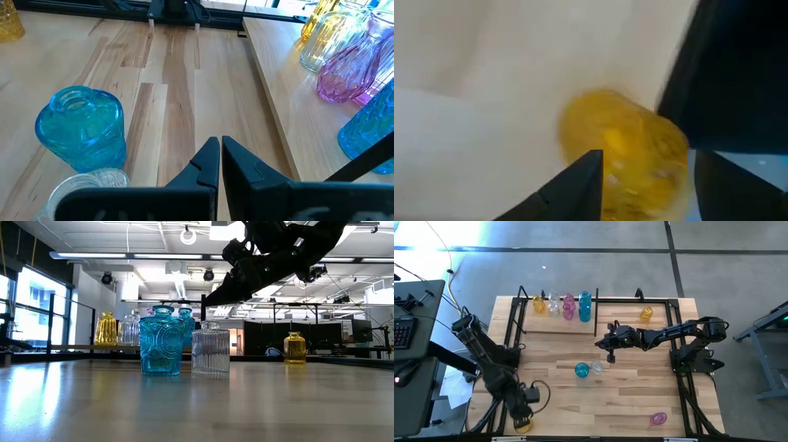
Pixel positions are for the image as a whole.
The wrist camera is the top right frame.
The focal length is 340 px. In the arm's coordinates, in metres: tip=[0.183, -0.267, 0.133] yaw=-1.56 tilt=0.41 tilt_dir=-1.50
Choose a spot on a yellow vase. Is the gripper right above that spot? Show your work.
Yellow vase: at (598, 141)
Where the gripper would land: (553, 73)
Error right in the picture: about 0.015 m
Error up in the picture: about -0.034 m
Picture right, in the arm's axes = (cos(yaw), sin(yaw)) = (cos(-1.56), sin(-1.56)) = (0.011, -1.000)
Picture up, in the arm's axes = (-sin(yaw), cos(yaw)) = (1.000, 0.011)
Move = error right * picture right + error up * picture up = 0.015 * (0.011, -1.000) + (-0.034) * (1.000, 0.011) = (-0.034, -0.015) m
Target = tip + move = (0.183, -0.267) + (-0.034, -0.015) = (0.149, -0.282) m
Length of the move = sqrt((-0.034)^2 + (-0.015)^2) = 0.037 m
Lined up (within 0.02 m)? 0.037 >= 0.02, so no
